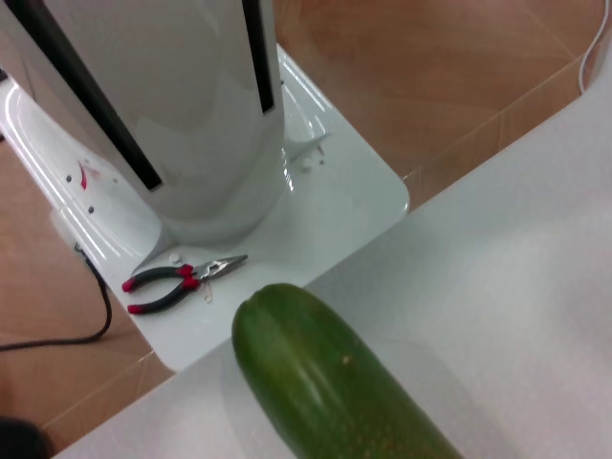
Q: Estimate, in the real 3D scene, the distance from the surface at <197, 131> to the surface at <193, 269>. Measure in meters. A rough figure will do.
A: 0.23 meters
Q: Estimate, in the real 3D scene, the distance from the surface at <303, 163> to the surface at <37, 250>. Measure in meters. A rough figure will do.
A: 0.55 meters
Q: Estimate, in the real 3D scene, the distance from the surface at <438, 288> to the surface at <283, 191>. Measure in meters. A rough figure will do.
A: 0.49 meters
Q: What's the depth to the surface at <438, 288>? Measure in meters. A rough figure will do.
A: 0.26 meters
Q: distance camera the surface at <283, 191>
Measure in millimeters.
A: 741 millimeters
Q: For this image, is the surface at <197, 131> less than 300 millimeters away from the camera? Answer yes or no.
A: no
